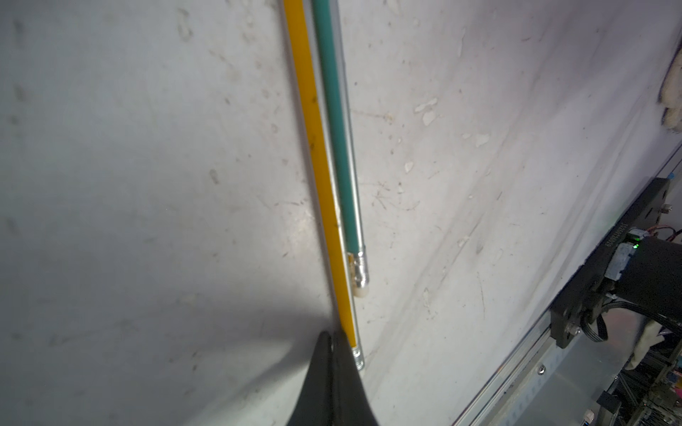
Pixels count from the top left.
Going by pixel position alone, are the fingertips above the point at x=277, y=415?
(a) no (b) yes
(b)
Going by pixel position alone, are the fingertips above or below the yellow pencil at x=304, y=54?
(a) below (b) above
(a)
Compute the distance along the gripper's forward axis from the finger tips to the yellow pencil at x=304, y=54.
1.1 cm.
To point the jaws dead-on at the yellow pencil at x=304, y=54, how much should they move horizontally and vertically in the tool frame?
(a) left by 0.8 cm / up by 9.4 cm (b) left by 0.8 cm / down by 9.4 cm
(a)
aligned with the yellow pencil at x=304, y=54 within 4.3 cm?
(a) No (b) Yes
(a)
